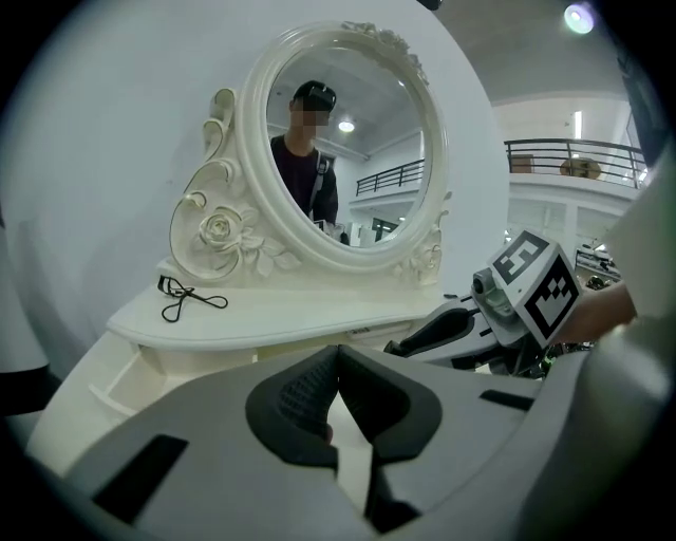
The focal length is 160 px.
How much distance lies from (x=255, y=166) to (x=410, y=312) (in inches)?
14.48

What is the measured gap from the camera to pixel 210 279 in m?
0.219

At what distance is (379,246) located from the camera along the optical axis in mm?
367

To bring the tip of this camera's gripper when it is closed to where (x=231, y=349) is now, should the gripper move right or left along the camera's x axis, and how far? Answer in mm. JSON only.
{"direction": "left", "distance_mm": 115}

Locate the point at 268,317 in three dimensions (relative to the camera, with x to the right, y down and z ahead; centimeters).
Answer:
(-8.7, 6.2, 19.4)

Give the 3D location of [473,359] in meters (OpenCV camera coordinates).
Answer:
(0.127, 0.084, 0.109)

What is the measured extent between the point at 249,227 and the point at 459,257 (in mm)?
757

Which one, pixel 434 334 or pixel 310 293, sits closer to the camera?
pixel 434 334

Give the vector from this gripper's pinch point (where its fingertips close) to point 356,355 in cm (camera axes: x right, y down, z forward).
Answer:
(0.4, -0.2, -2.2)

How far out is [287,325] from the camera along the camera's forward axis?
185 millimetres

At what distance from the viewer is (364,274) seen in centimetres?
35.3

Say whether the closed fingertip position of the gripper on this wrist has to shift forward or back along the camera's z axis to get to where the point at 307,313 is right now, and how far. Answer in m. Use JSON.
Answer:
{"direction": "forward", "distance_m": 0.116}

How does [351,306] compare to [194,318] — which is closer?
[194,318]

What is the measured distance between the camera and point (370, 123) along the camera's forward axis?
11.256 ft

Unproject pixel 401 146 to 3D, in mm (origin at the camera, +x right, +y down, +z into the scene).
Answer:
(1835, -3466, 3657)

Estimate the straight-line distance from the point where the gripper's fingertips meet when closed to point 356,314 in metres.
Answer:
0.143

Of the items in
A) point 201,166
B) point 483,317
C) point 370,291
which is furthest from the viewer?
point 370,291

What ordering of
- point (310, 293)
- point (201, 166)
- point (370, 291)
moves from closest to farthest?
1. point (201, 166)
2. point (310, 293)
3. point (370, 291)

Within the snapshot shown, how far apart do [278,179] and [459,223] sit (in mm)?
647

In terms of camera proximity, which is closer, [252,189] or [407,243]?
[252,189]

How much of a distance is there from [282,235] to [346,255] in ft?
0.414

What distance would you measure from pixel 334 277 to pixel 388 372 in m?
0.264

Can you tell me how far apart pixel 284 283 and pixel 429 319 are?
243mm

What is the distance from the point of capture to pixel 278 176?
8.68 inches

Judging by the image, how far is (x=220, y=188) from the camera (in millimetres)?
196

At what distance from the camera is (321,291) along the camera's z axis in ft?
1.061

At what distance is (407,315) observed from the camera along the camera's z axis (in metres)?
0.282
